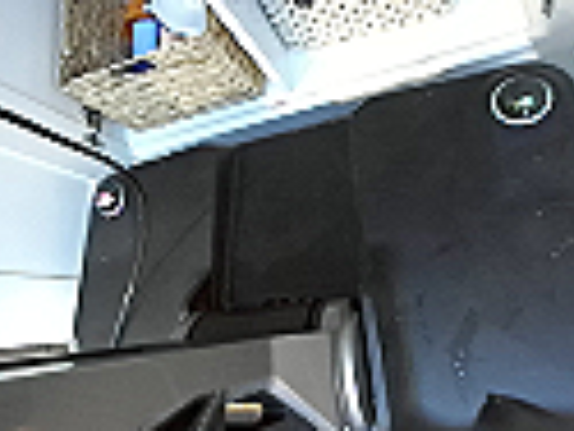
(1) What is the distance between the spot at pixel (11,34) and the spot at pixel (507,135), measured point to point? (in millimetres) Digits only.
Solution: 790
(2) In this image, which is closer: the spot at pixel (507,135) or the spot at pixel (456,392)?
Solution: spot at pixel (456,392)
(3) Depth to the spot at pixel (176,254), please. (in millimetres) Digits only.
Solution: 525
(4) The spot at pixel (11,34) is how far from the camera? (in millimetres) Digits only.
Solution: 688
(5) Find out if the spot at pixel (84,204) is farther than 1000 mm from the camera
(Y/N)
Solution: N
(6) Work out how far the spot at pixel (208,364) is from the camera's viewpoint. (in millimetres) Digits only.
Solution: 195
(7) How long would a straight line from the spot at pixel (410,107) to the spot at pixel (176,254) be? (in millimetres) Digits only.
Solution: 343
